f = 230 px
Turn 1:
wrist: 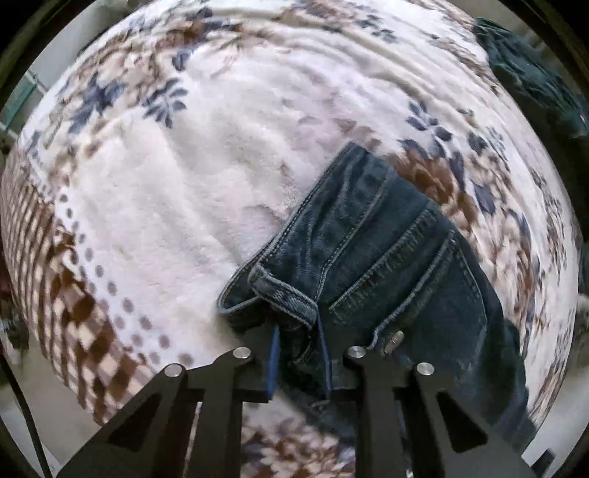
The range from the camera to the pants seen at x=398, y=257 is 13 cm.
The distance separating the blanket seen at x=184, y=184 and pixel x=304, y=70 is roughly 17 cm.
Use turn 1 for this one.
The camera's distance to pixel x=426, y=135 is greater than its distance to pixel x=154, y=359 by 6 cm.
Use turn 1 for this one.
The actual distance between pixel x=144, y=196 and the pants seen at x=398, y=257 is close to 19 cm.
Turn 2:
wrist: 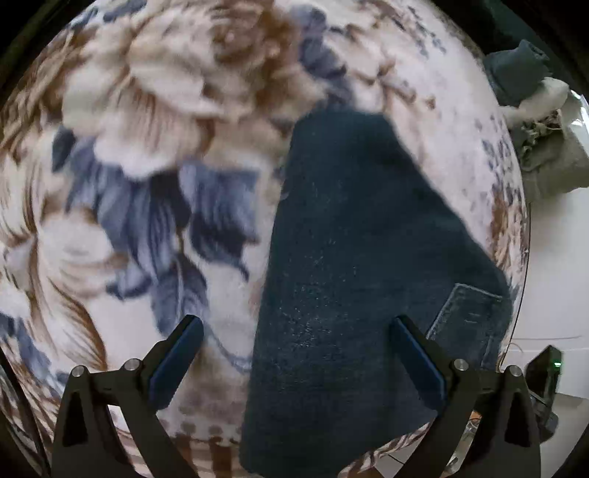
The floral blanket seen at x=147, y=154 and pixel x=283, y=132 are 8 cm apart.
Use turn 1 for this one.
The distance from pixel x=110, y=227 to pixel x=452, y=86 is 47 cm.
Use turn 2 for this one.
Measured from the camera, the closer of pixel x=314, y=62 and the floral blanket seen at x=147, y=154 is the floral blanket seen at x=147, y=154.
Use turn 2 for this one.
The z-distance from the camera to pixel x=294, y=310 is 12 cm.
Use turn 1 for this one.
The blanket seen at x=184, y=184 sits 15 cm from the camera.
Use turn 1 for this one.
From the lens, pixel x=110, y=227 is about 14 cm away.
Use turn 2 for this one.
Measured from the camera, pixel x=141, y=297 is 10 cm away.
